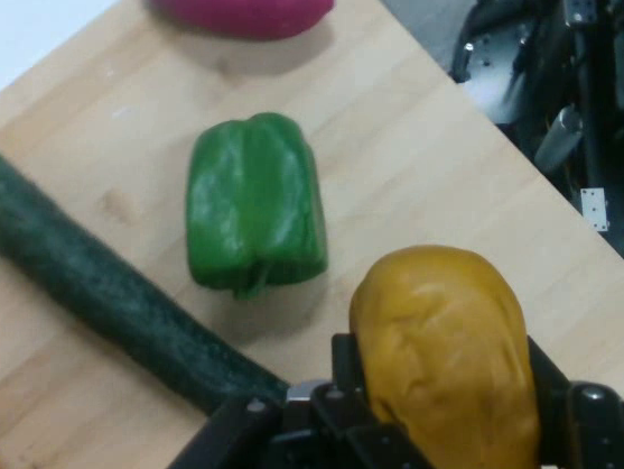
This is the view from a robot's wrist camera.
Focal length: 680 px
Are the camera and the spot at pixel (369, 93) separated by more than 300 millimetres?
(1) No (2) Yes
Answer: (2)
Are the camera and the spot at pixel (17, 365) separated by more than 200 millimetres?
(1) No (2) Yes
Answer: (2)
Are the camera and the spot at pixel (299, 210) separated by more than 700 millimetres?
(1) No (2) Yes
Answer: (1)
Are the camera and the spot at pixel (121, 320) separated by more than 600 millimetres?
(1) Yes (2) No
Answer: (2)
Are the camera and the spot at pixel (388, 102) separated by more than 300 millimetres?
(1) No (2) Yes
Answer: (2)
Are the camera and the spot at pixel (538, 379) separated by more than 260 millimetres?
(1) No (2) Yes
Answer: (1)
